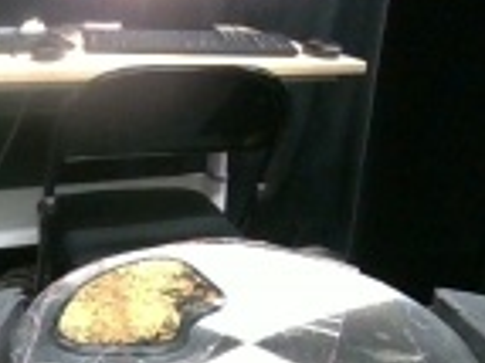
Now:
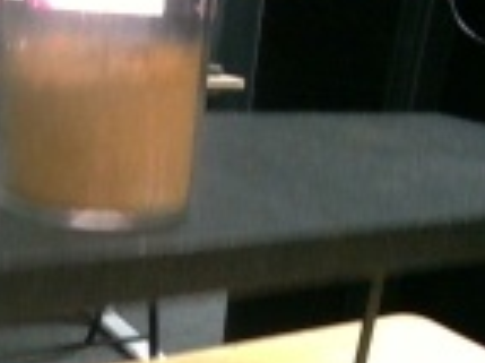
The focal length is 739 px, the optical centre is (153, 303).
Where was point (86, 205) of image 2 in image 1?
out of view
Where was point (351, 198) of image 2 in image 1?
out of view
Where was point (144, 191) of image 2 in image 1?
out of view
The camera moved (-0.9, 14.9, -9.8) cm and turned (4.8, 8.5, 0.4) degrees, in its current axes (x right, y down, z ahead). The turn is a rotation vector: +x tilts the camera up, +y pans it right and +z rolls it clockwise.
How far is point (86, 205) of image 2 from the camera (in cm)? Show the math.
Match in image 1: out of view, so can't triangulate
Estimated depth ≈ 19.7 cm
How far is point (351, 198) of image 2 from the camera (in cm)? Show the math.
Match in image 1: out of view, so can't triangulate
Estimated depth ≈ 25.0 cm
